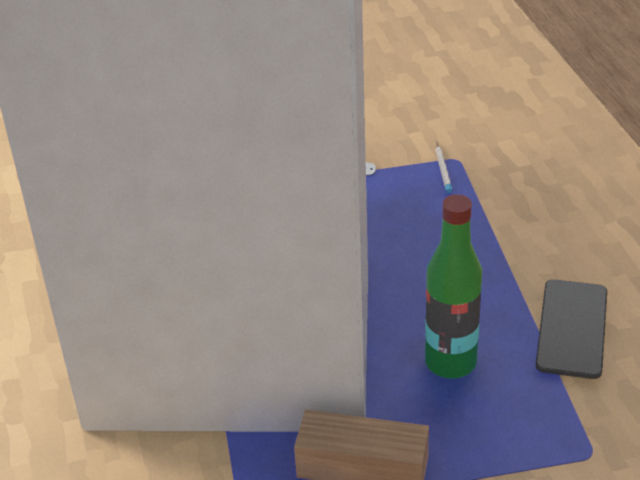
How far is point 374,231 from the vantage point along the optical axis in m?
1.586

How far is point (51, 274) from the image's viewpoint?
1194mm

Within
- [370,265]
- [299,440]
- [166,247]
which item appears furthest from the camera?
[370,265]

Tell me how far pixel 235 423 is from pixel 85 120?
1.357ft

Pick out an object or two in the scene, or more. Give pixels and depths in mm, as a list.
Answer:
- block (359,448): 1245 mm
- pencil (443,169): 1668 mm

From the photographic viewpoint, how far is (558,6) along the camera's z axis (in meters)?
3.453

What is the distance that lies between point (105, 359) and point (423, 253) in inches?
18.31

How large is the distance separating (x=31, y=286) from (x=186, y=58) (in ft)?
1.985

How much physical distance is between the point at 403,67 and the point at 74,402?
795 mm

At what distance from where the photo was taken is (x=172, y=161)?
1098 mm

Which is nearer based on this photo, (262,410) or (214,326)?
(214,326)

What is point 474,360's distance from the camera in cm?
138.1

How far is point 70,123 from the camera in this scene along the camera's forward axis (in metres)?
1.075

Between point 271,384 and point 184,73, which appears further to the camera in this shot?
point 271,384

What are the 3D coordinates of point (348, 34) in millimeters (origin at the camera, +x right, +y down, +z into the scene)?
(24, -170, 1005)

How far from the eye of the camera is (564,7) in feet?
11.309

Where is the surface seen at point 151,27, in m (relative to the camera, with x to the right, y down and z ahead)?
(-0.140, -0.177, 1.009)

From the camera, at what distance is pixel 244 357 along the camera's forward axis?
1.258m
